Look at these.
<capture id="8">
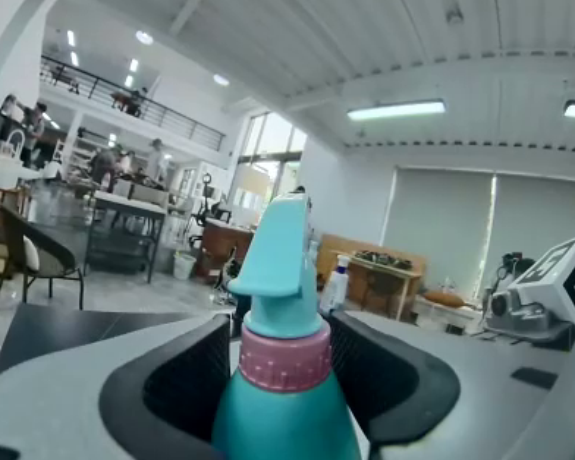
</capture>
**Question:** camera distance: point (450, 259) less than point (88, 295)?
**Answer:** No.

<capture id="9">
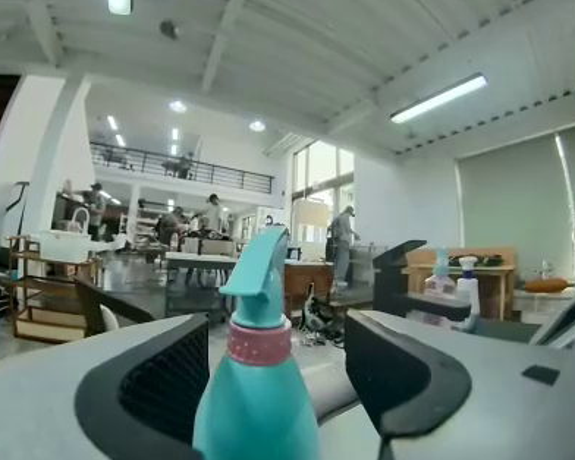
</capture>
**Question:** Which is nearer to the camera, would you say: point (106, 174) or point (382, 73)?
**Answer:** Point (382, 73).

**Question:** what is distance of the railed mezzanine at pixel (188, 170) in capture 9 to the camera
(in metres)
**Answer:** 5.19 m.

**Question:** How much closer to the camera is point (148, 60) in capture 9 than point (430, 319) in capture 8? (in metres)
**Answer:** 0.88 m.

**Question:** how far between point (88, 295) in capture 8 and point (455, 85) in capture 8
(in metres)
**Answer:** 4.05 m.

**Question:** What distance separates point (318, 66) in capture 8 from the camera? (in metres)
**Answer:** 2.23 m.

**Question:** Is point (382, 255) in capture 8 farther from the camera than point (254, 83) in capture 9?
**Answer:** Yes.

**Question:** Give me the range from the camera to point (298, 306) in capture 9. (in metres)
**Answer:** 2.52 m.

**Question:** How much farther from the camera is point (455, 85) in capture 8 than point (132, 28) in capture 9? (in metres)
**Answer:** 0.48 m.

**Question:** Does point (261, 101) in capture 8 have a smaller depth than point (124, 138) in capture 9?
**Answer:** Yes.

